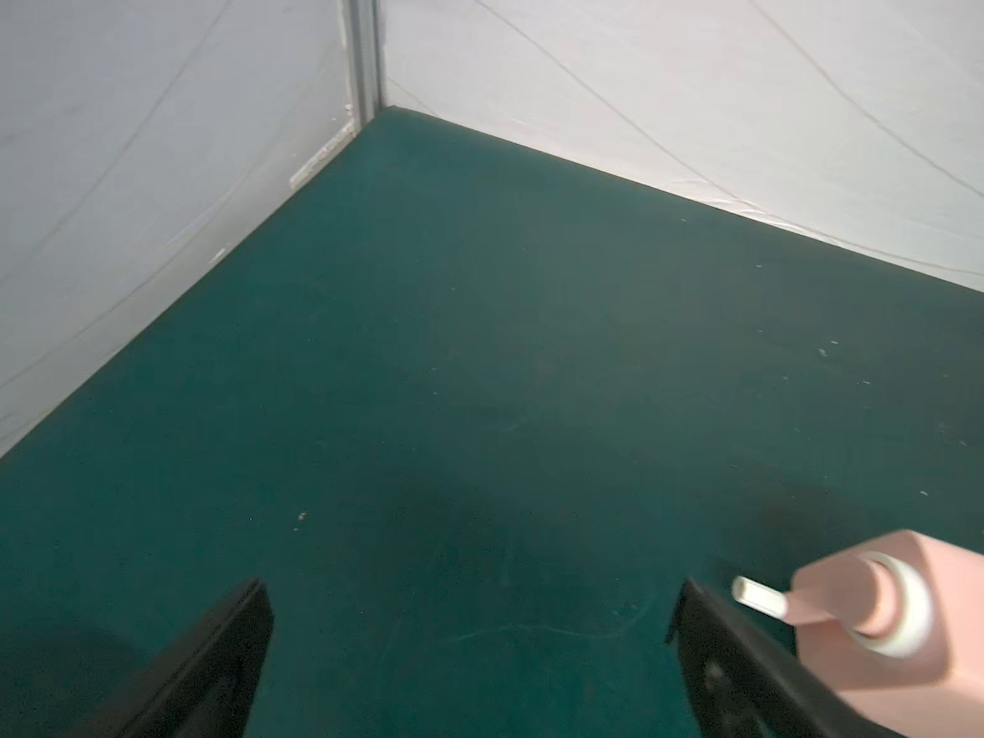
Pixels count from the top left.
**what in-plane offset gets the end effector aligned with the back pink sharpener at (955, 631) in the wrist cam view**
16.8 cm to the right, then 5.4 cm down.

**How much approach distance remains between the fingertips and the back pink sharpener at (955, 631)?**
Roughly 3.1 cm.

